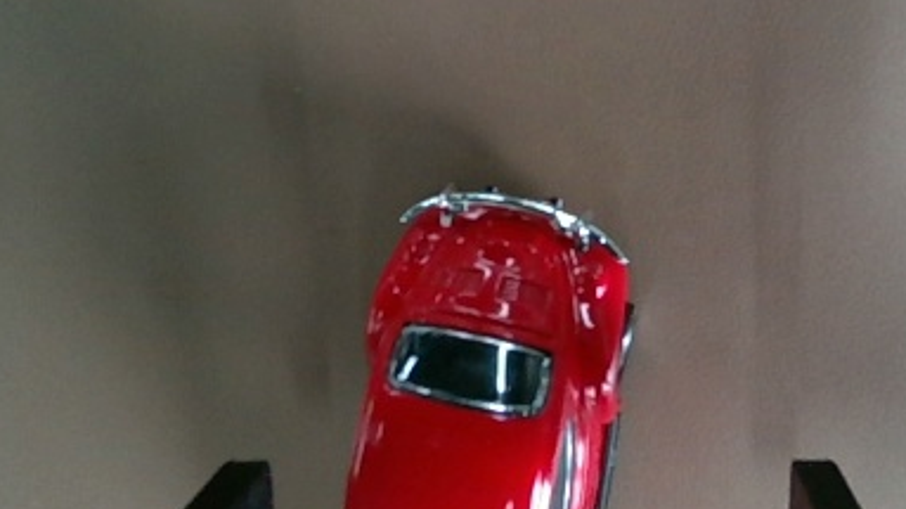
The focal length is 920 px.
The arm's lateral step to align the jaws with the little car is 0.003 meters left.
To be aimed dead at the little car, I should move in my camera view up.
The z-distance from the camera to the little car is 0.138 meters.
